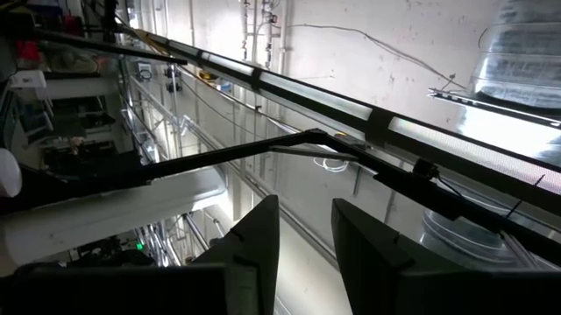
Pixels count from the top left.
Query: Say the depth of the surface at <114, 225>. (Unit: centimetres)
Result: About 330.9 cm.
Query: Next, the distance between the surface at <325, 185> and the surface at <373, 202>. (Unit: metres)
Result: About 0.578 m.
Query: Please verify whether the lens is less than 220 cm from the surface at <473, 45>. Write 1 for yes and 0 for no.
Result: 1
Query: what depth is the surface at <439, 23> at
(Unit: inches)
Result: About 69.5 in.
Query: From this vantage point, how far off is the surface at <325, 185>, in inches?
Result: About 115.7 in.
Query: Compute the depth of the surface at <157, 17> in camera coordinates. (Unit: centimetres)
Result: About 442.9 cm.
